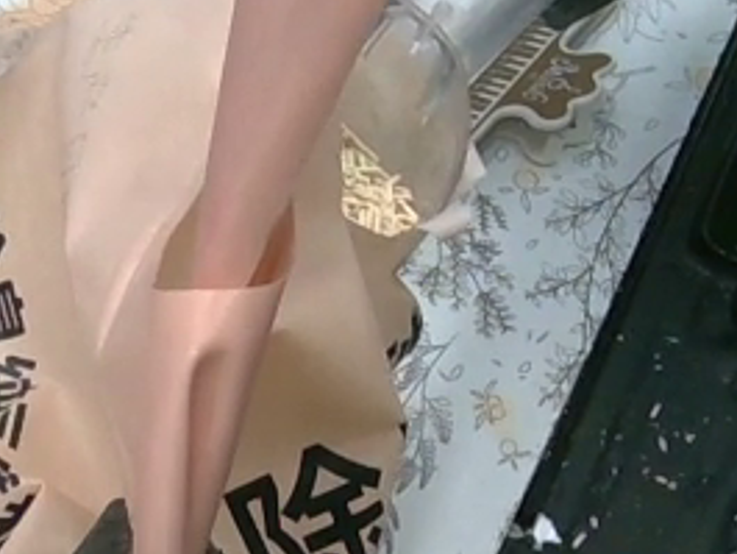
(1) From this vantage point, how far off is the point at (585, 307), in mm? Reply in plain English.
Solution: Relative to the camera, the point at (585, 307) sits at a depth of 398 mm.
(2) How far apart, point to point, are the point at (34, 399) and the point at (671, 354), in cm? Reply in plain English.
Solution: The segment joining the point at (34, 399) and the point at (671, 354) has a length of 29.0 cm.
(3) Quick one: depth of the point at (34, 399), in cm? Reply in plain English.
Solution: The distance between the lens and the point at (34, 399) is 15.0 cm.
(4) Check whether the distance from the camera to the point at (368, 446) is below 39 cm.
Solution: Yes.
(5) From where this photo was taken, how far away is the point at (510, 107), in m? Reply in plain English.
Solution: The camera sees the point at (510, 107) at a depth of 0.424 m.
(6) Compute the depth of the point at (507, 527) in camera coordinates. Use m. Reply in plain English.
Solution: Seen from the camera, the point at (507, 527) lies at a depth of 0.350 m.
